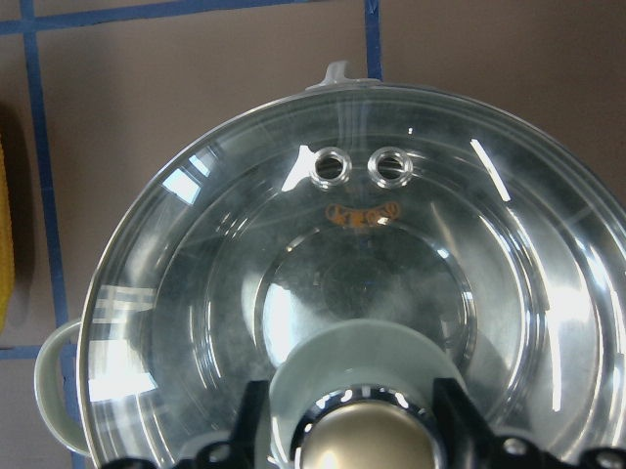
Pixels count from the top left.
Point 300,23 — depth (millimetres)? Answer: Close to 305 millimetres.
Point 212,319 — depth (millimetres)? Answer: Close to 238 millimetres.
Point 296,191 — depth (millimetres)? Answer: Close to 226 millimetres.
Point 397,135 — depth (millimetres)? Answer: Close to 199 millimetres.
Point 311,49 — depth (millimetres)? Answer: Close to 306 millimetres.
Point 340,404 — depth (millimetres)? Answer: Close to 134 millimetres.
